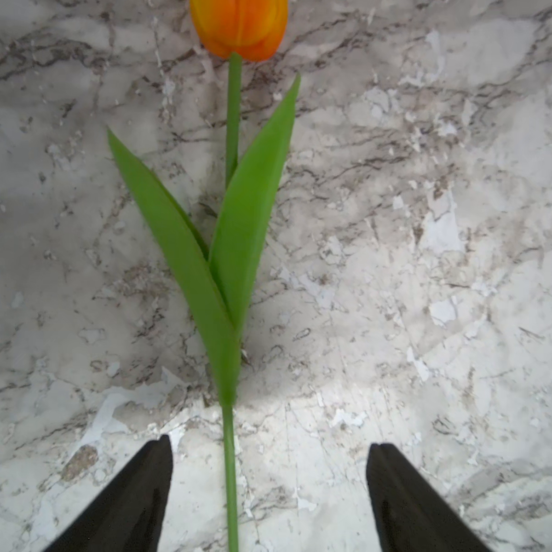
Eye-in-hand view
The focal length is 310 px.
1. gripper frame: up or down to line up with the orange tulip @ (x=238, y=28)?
up
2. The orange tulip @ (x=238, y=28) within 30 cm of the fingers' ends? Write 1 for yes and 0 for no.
1
